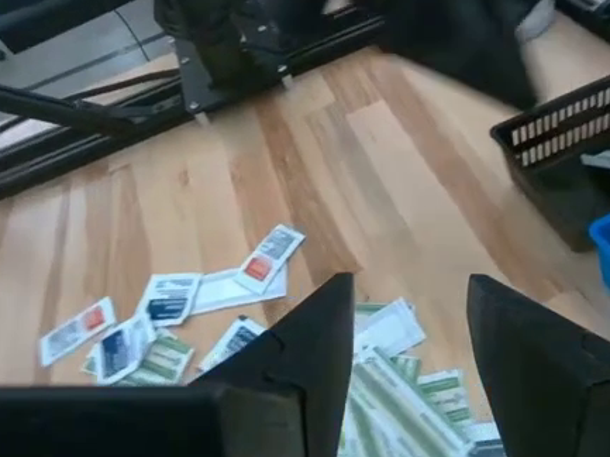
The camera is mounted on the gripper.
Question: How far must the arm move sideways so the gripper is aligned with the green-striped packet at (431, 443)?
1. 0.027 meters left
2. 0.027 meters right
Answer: 2.

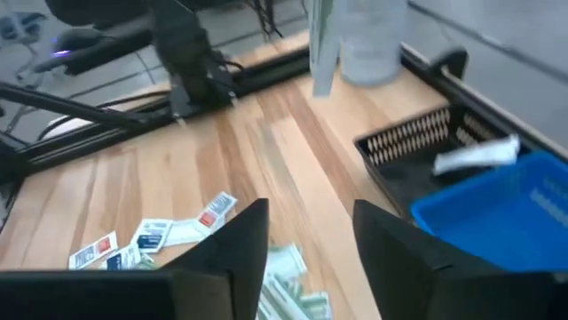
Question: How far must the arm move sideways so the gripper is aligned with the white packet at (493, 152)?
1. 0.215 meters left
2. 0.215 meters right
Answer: 2.

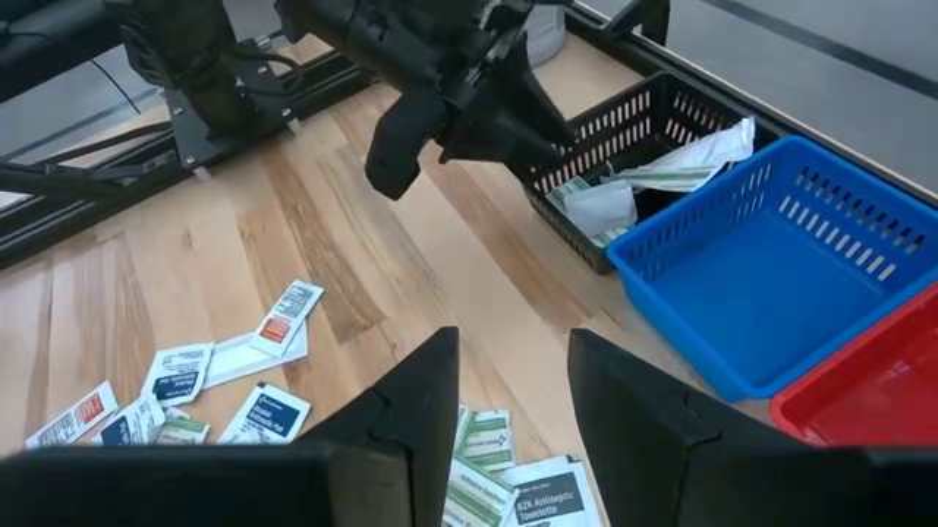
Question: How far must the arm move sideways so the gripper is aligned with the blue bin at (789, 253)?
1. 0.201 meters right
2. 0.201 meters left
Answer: 1.

